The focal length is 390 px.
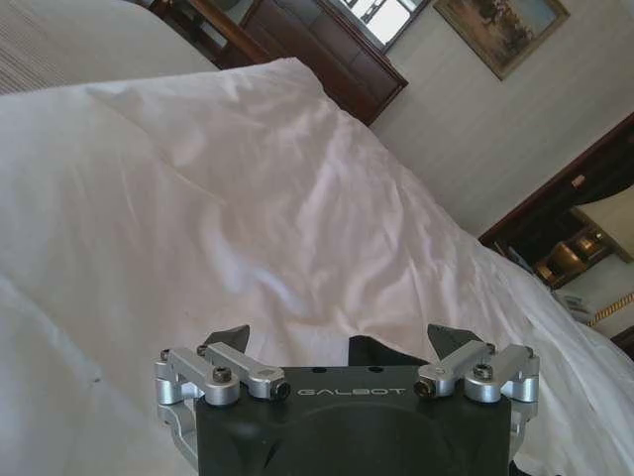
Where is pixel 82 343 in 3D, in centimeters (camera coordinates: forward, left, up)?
(18.5, 11.3, -4.8)

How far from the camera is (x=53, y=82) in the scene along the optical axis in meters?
0.630

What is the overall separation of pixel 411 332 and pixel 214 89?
0.429 m

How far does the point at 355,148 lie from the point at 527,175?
115.74 inches

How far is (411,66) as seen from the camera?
308.2 cm

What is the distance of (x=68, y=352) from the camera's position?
6.98 inches

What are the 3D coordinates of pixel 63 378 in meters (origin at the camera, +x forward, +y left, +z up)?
(0.170, 0.112, -0.060)

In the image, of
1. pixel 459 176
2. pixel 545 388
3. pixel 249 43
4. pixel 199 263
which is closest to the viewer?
pixel 199 263

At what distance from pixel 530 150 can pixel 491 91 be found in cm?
61.3

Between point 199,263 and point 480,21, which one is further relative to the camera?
point 480,21

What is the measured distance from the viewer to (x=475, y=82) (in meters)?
3.094

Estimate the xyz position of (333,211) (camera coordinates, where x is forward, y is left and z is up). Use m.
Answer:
(0.589, -0.021, 0.047)

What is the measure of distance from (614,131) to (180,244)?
3814 millimetres

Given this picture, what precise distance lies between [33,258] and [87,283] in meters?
0.028

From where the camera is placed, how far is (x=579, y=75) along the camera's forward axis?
9.878ft

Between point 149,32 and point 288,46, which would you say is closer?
point 149,32

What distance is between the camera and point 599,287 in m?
2.309

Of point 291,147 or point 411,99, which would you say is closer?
point 291,147

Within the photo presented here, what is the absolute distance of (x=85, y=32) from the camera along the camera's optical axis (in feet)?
2.731

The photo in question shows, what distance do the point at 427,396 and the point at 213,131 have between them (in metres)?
0.404

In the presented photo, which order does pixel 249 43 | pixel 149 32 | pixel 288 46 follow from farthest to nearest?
pixel 288 46 > pixel 249 43 > pixel 149 32

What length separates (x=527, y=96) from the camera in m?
3.106

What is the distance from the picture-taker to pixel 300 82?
3.634 ft
